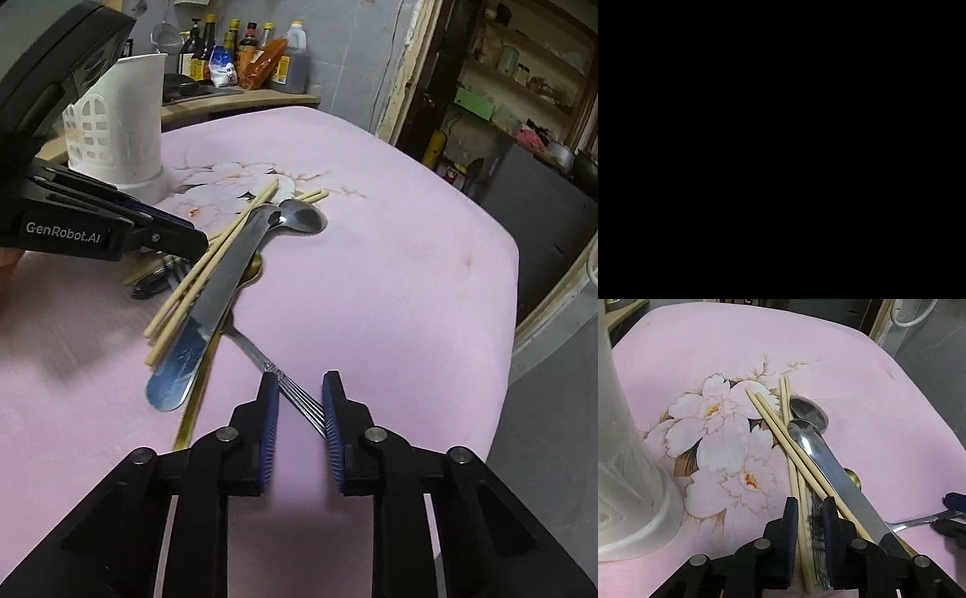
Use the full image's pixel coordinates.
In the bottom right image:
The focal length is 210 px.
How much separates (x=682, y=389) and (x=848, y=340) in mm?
274

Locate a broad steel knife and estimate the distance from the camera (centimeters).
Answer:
[841, 480], 14.3 centimeters

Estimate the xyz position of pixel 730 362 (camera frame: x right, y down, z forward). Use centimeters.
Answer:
(-5.9, -9.5, 21.3)

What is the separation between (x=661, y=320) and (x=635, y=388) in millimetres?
189

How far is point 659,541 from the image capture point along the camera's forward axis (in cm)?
9.7

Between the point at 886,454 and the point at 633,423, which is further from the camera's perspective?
the point at 886,454

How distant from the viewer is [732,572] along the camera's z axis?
6.3 cm

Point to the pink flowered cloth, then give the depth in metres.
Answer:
(892, 412), 0.204 metres

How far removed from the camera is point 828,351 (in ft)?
0.869

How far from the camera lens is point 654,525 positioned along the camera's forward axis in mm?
91

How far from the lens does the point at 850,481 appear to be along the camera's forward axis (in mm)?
143

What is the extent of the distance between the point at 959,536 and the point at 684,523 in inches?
7.65

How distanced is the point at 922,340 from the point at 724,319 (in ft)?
2.634

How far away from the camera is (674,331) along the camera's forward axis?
0.243 metres

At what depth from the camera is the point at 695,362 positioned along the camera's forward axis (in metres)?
0.206

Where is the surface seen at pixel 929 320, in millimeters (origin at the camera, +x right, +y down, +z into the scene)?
(579, -538, 573)

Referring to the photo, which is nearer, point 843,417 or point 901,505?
point 901,505

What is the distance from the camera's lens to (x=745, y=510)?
0.121 metres

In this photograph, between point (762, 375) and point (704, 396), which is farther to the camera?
point (762, 375)

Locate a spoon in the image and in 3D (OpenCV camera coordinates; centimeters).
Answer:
(809, 414), at (2.3, -3.0, 17.9)
